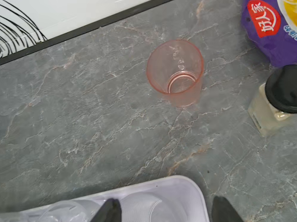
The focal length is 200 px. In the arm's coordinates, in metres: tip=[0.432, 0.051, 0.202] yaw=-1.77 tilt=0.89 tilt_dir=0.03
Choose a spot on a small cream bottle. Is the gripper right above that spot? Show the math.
Small cream bottle: pixel (284, 99)
Going straight down, the gripper lands at: (200, 191)
Error right in the picture ≈ 0.090 m
Error up in the picture ≈ 0.075 m
Picture right, in the arm's axes = (cos(yaw), sin(yaw)) = (cos(-1.77), sin(-1.77)) = (-0.198, -0.980)
Picture up, in the arm's axes = (-sin(yaw), cos(yaw)) = (0.980, -0.198)
Move = error right × picture right + error up × picture up = 0.090 × (-0.198, -0.980) + 0.075 × (0.980, -0.198) = (0.056, -0.103) m
New position = tip + move = (0.432, 0.051) + (0.056, -0.103) = (0.488, -0.052) m
Length of the move = √(0.056² + (-0.103)²) = 0.117 m
Lined up (within 0.02 m)? 0.117 ≥ 0.02, so no
